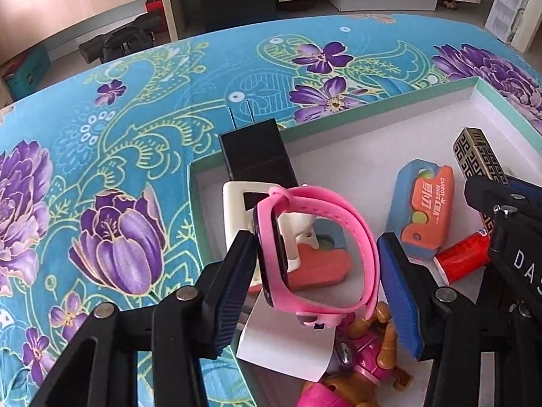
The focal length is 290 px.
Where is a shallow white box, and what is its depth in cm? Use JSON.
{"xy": [403, 111], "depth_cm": 25.1}
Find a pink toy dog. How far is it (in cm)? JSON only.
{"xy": [356, 387], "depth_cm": 10.7}
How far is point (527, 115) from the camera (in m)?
0.276
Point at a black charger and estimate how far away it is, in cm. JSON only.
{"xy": [256, 154], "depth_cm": 17.8}
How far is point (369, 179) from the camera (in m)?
0.218
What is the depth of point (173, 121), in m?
0.247
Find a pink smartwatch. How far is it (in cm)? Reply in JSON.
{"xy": [322, 244], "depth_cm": 16.8}
